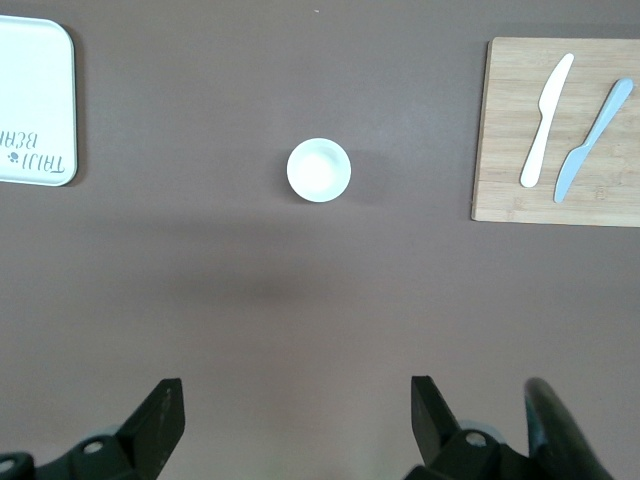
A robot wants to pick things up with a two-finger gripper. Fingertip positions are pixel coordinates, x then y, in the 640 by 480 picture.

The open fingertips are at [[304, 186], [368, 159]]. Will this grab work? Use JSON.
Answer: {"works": false, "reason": "finger_hits_object"}

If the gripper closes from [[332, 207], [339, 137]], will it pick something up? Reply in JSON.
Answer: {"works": true}

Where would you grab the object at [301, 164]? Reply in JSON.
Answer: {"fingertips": [[316, 205], [323, 135]]}

